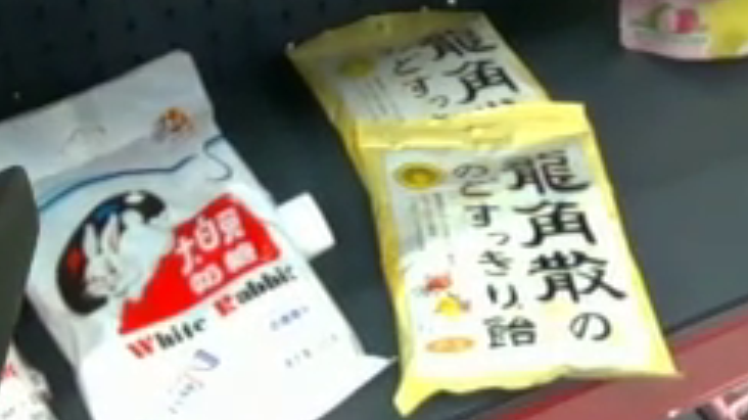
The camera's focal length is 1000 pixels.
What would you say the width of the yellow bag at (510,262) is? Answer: 12.7 centimetres.
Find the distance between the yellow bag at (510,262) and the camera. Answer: 50.6 centimetres.
